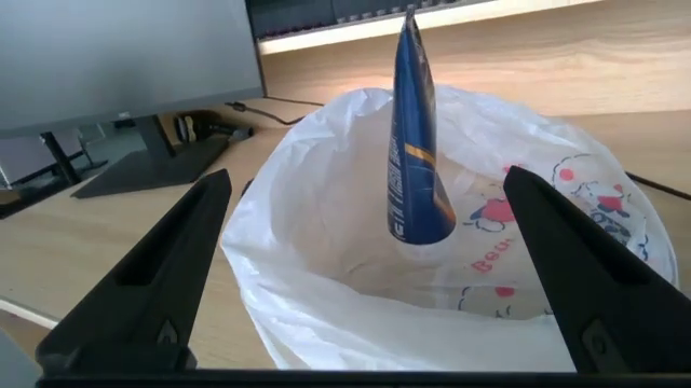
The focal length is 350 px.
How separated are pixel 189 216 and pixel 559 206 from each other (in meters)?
0.101

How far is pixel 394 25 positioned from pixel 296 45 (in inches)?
6.30

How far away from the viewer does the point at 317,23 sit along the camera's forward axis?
559mm

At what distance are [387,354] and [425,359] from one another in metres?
0.020

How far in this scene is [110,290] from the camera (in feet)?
0.238

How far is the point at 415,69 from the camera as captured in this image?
209 millimetres

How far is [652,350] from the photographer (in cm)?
6.4

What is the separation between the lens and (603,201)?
10.76 inches

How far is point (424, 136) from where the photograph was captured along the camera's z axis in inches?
9.21

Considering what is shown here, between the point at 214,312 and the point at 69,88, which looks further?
the point at 69,88

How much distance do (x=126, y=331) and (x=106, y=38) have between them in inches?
27.40

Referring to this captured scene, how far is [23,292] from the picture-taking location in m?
0.393

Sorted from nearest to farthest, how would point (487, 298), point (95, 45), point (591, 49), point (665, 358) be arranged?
point (665, 358) → point (487, 298) → point (591, 49) → point (95, 45)

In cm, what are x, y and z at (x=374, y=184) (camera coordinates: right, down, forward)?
(3.5, -1.2, 35.6)

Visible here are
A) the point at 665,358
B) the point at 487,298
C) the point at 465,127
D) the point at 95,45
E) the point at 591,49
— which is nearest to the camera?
the point at 665,358

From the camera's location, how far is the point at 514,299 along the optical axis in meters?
0.259

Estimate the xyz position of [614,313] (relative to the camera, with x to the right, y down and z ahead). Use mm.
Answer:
(58, 24, 73)

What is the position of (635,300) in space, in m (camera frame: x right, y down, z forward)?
(0.059, 0.021, 0.070)

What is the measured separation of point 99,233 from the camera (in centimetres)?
49.9

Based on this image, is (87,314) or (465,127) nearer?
(87,314)

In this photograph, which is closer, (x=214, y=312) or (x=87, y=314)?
(x=87, y=314)

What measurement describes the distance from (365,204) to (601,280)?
0.281m

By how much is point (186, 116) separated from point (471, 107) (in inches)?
24.88
